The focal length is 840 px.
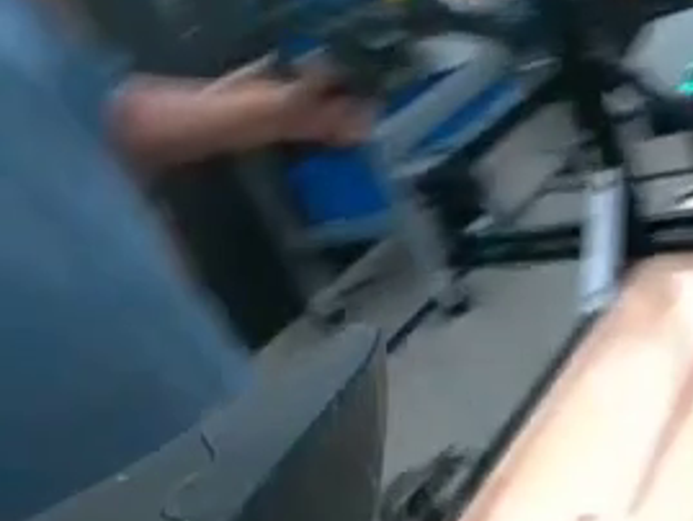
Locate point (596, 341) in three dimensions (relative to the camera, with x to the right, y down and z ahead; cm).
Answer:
(23.8, 7.7, 76.5)

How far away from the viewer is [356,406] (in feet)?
0.31

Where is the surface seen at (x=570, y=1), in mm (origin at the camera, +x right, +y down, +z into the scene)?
(221, -256, 785)

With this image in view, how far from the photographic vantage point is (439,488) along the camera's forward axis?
26.48 inches

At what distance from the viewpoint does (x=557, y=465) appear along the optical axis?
635 mm

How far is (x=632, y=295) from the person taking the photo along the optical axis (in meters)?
0.81

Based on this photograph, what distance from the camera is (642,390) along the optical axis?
2.196 feet

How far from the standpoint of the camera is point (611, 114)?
2.743 feet

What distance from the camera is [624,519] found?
556 millimetres

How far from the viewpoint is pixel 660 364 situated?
2.265ft

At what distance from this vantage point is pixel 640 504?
1.838 feet
